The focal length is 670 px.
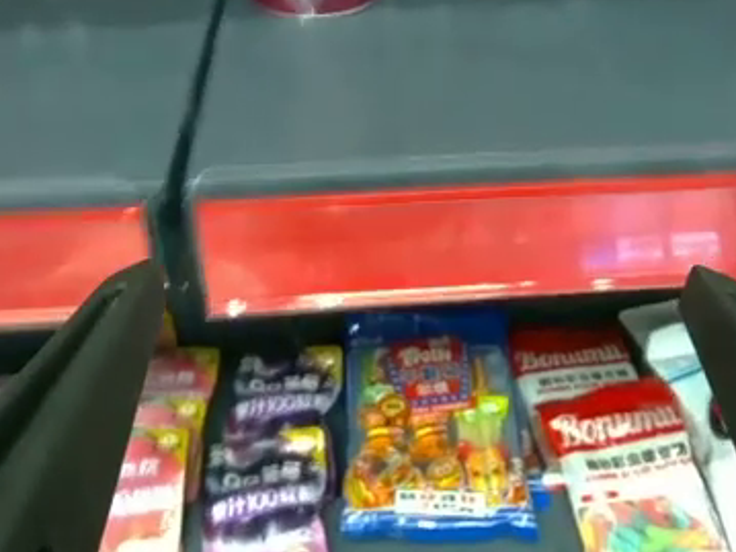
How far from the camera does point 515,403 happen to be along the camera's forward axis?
0.63 m

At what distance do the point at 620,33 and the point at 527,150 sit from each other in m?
0.11

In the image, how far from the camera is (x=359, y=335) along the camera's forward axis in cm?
67.2

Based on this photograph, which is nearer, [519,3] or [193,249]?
[193,249]

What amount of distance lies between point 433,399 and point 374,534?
134 mm

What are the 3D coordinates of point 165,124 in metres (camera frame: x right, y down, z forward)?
(-0.078, -0.058, 0.265)

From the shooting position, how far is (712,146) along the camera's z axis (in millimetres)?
238

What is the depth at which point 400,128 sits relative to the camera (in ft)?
0.83

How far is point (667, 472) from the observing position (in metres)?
0.55

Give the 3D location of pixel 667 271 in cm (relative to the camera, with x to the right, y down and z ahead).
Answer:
(10.8, -0.1, 24.1)

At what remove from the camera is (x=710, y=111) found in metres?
0.26

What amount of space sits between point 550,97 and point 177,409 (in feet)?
1.57

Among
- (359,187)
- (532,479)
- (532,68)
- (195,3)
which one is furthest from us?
(532,479)

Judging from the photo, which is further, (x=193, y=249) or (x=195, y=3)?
(x=195, y=3)

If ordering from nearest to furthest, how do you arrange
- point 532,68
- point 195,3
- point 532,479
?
point 532,68 → point 195,3 → point 532,479

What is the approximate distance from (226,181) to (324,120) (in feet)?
0.16

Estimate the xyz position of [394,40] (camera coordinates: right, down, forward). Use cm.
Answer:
(1.2, -10.6, 31.0)

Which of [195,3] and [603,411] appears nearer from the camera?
[195,3]

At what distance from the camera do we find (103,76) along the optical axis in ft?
0.98

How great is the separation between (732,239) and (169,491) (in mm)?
477

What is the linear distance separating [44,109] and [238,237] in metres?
0.11

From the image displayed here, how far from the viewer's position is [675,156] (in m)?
0.23

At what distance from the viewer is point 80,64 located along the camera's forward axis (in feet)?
1.01
